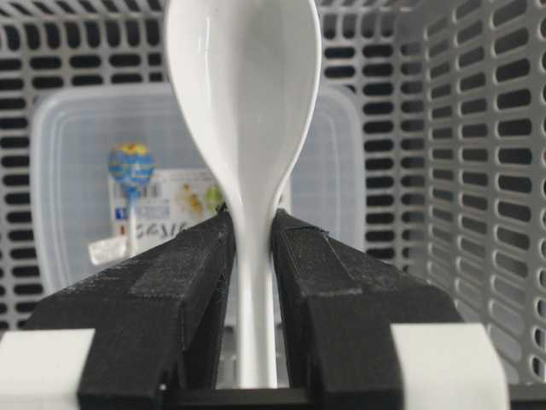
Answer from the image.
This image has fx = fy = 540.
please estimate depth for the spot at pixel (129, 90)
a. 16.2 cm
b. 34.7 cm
b. 34.7 cm
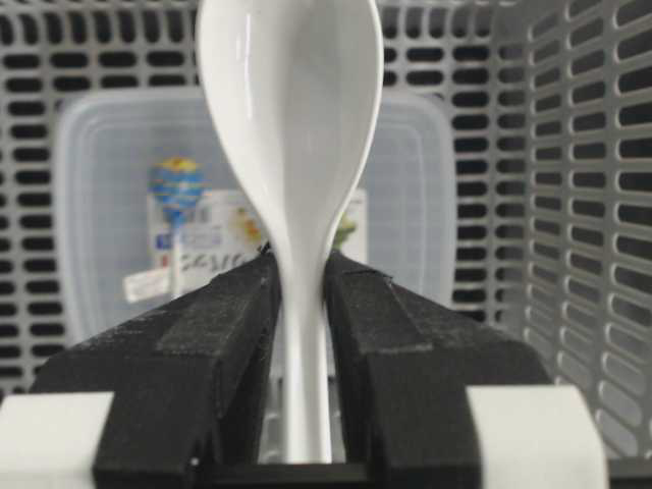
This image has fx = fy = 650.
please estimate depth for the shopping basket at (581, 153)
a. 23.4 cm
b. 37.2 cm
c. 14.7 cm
b. 37.2 cm
